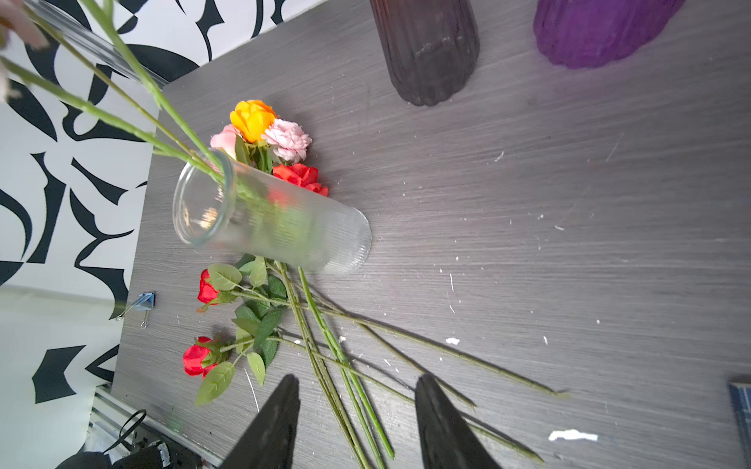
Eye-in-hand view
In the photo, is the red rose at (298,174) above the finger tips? yes
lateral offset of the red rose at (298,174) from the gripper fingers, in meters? left: 0.081 m
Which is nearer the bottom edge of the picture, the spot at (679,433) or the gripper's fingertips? the spot at (679,433)
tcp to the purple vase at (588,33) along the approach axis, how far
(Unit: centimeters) 21.8 cm
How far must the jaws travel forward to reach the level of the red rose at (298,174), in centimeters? 29.2 cm
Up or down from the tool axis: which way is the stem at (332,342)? down
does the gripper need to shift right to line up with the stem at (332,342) no
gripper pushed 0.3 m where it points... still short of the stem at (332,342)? no
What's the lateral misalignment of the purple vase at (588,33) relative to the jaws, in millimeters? right: 203 mm
